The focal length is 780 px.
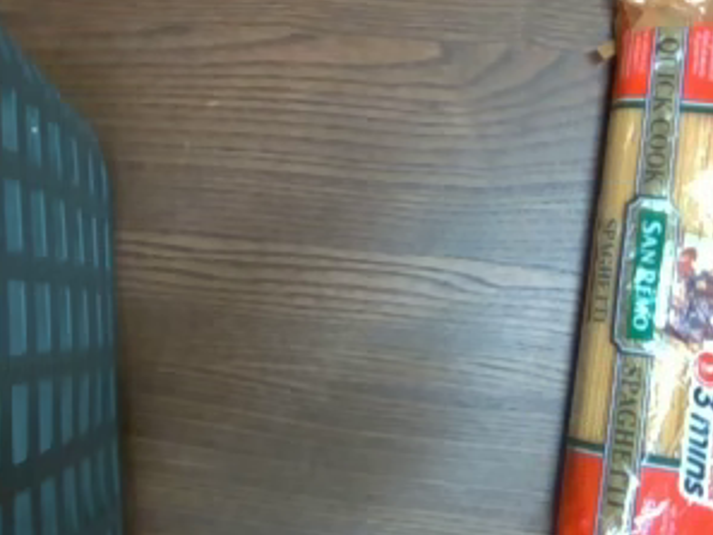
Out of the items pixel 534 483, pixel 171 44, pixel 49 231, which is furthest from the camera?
pixel 171 44

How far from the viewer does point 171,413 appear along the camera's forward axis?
0.436 metres

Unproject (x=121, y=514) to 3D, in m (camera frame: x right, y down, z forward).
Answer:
(-0.124, 0.130, 0.417)

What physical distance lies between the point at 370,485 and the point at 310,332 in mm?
88

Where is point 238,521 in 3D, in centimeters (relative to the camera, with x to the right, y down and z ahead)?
(-6.4, 13.7, 42.9)

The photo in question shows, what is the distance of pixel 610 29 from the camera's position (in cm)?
43.3

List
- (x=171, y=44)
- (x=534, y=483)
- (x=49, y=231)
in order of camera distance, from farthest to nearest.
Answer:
(x=171, y=44) → (x=534, y=483) → (x=49, y=231)

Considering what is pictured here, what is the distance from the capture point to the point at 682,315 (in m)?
0.383

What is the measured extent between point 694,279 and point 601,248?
4.9 cm

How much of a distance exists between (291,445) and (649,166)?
24.1 cm

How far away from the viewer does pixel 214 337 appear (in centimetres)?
43.7

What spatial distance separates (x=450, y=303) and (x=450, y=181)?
0.068 meters

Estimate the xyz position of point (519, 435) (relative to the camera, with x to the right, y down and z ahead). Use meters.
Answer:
(0.087, 0.090, 0.420)

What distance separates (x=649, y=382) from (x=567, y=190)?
112 millimetres

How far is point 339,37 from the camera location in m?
0.444

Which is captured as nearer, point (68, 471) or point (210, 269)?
point (68, 471)

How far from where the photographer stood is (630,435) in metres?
0.383

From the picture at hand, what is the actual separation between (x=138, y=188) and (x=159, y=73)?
0.225ft

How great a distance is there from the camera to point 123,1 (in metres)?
0.456

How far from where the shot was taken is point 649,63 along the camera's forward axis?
15.96 inches

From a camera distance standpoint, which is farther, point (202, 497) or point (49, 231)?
point (202, 497)

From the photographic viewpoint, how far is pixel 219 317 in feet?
1.435
